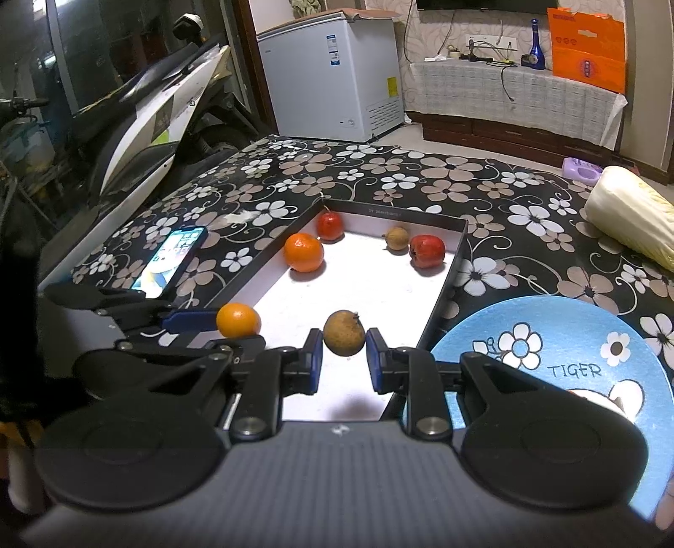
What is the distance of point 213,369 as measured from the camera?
0.079 metres

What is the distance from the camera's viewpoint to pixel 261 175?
57.7 cm

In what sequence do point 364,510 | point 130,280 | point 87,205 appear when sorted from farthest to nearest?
point 87,205
point 130,280
point 364,510

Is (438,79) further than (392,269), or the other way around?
(438,79)

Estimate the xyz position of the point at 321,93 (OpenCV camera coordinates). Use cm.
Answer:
(-13.2, -106.2, 181.1)

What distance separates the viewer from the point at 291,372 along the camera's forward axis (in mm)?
96

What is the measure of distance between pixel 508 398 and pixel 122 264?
0.536 metres

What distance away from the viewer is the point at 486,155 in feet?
5.113

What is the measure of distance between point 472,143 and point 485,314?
1.730 m

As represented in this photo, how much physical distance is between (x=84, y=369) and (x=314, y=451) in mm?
123

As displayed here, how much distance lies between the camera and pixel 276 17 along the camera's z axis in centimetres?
183.8

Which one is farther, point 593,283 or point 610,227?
point 610,227

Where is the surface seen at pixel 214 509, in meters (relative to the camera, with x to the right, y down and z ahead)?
(-0.019, 0.038, 0.033)

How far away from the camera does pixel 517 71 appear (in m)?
1.187

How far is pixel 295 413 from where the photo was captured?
20.5cm

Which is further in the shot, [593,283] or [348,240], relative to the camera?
[348,240]

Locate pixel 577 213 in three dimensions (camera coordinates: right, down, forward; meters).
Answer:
(0.320, -0.063, 0.334)

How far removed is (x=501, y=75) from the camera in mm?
1253

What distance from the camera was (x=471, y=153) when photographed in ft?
5.234

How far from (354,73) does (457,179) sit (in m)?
1.486

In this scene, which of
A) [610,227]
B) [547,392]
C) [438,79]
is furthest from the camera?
[438,79]

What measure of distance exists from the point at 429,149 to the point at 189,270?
166.3cm

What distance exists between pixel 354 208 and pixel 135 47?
8.417 feet
